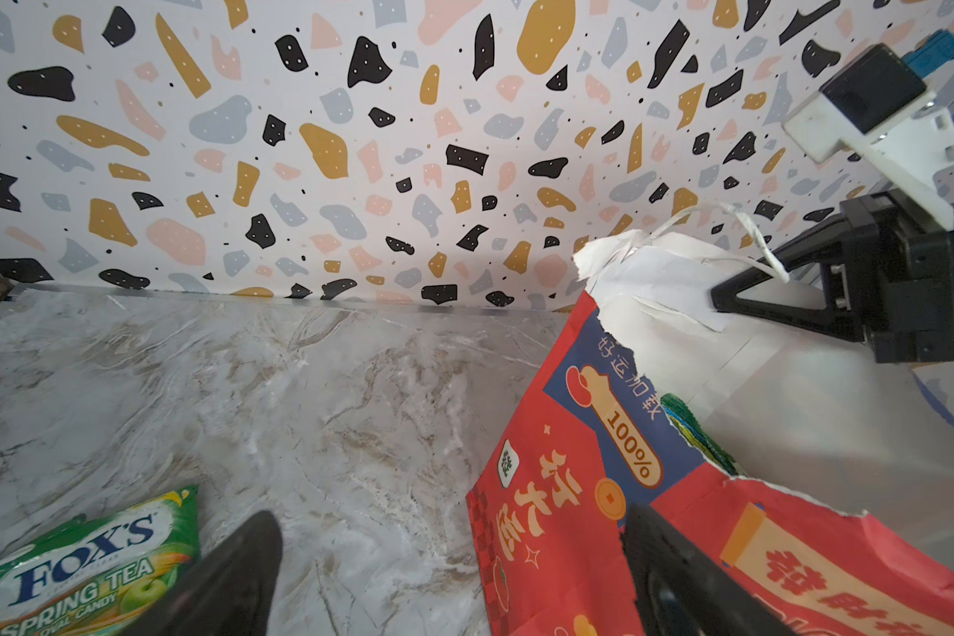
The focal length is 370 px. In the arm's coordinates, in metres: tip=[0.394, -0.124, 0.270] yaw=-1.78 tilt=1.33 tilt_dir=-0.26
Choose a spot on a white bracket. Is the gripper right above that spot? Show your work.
White bracket: at (880, 141)
Spot straight below the gripper: below the picture
Error right in the picture ≈ 0.203 m
Error up in the picture ≈ 0.159 m
Picture right, in the arm's axes = (cos(yaw), sin(yaw)) = (cos(-1.78), sin(-1.78)) = (-0.208, -0.978)
Picture up, in the arm's axes = (-sin(yaw), cos(yaw)) = (0.978, -0.208)
Move = error right · picture right + error up · picture up = 0.203 · (-0.208, -0.978) + 0.159 · (0.978, -0.208) = (0.113, -0.232) m
New position = tip + move = (0.394, -0.124) + (0.113, -0.232) = (0.507, -0.356) m
Length of the move = √(0.113² + (-0.232)²) = 0.258 m
Lined up (within 0.02 m)? 0.258 ≥ 0.02, so no
